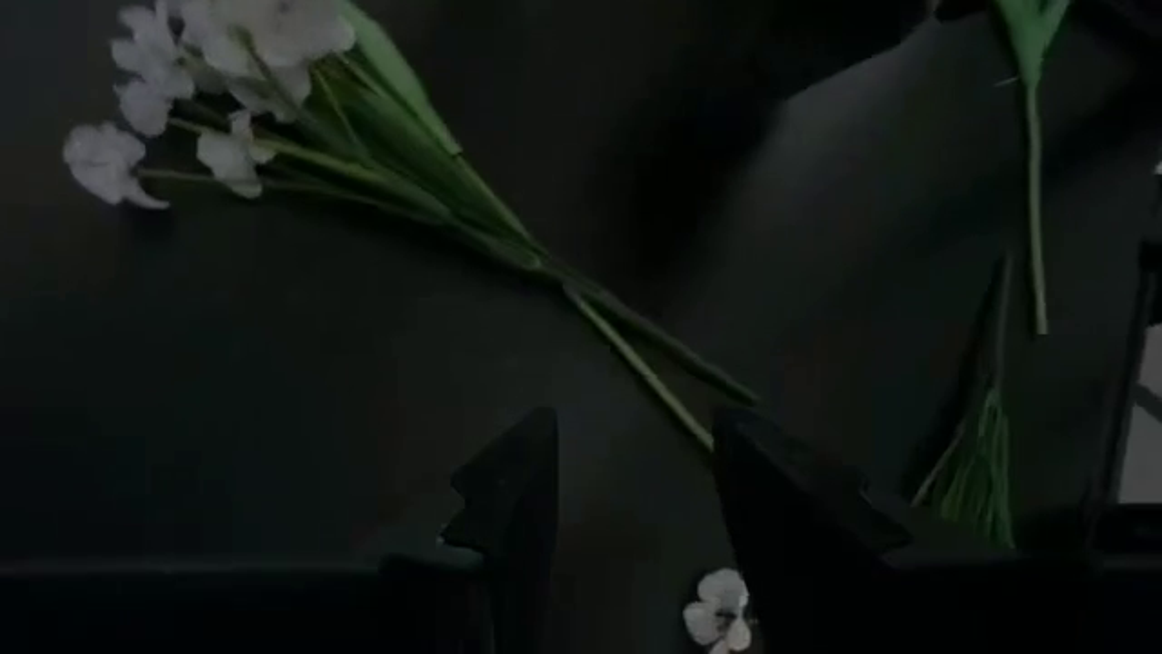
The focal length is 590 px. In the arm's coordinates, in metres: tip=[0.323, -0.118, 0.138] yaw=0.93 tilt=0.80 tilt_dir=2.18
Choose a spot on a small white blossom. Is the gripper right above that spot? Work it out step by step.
Small white blossom: pixel (721, 604)
Going straight down, the gripper lands at: (502, 512)
Offset right in the image: about 0.089 m
Offset up in the image: about -0.034 m
Image right, in the arm's axes = (cos(yaw), sin(yaw)) = (cos(0.93), sin(0.93)) = (0.598, 0.802)
Image up, in the arm's axes = (-sin(yaw), cos(yaw)) = (-0.802, 0.598)
Move = offset right * image right + offset up * image up = 0.089 * (0.598, 0.802) + (-0.034) * (-0.802, 0.598) = (0.080, 0.051) m
Target = tip + move = (0.323, -0.118) + (0.080, 0.051) = (0.403, -0.067) m
Length of the move = sqrt(0.080^2 + 0.051^2) = 0.095 m
Lined up (within 0.02 m)? 0.095 >= 0.02, so no
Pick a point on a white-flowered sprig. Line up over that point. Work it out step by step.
White-flowered sprig: pixel (218, 91)
Going straight down, the gripper lands at: (502, 512)
Offset right in the image: about -0.137 m
Offset up in the image: about 0.174 m
Image right, in the arm's axes = (cos(yaw), sin(yaw)) = (cos(0.93), sin(0.93)) = (0.598, 0.802)
Image up, in the arm's axes = (-sin(yaw), cos(yaw)) = (-0.802, 0.598)
Move = offset right * image right + offset up * image up = -0.137 * (0.598, 0.802) + 0.174 * (-0.802, 0.598) = (-0.221, -0.006) m
Target = tip + move = (0.323, -0.118) + (-0.221, -0.006) = (0.102, -0.124) m
Length of the move = sqrt((-0.221)^2 + (-0.006)^2) = 0.221 m
Lined up already (within 0.02 m)? 0.221 >= 0.02, so no
